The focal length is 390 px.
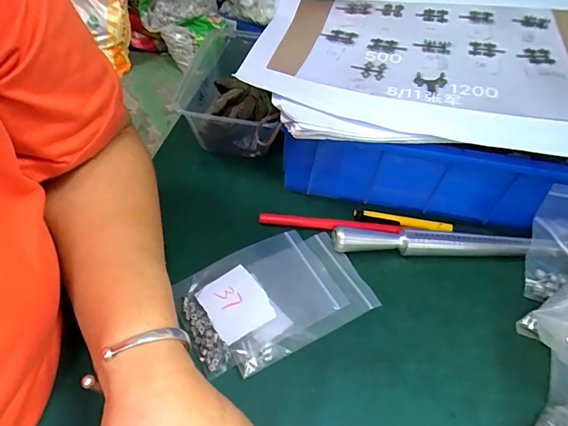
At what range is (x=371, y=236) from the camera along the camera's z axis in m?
0.34

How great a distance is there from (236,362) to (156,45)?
7.157ft

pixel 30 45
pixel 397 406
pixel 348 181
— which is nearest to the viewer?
pixel 30 45

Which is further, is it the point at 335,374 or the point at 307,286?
the point at 307,286

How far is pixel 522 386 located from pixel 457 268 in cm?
9.8

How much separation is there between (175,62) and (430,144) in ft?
6.52

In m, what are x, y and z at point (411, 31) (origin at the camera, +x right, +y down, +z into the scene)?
(0.121, -0.173, 0.382)

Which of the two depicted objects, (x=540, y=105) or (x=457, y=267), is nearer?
(x=540, y=105)

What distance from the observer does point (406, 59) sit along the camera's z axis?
35.8 centimetres

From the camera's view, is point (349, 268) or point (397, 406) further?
point (349, 268)

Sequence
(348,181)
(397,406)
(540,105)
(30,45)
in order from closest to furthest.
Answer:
(30,45) < (397,406) < (540,105) < (348,181)

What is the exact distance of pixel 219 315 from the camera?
291mm

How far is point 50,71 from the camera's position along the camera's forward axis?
0.624 ft

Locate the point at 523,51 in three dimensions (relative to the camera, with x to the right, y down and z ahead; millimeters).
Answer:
(203, -137, 345)

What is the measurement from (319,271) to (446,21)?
0.875ft

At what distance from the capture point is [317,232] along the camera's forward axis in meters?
0.36

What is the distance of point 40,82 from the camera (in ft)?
0.61

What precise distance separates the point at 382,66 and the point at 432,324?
8.72 inches

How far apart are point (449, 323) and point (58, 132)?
0.30m

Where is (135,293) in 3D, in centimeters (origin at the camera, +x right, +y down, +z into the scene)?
(-8.0, 4.3, 20.7)

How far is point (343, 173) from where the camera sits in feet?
1.26

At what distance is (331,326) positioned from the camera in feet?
0.99

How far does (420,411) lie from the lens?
0.28m
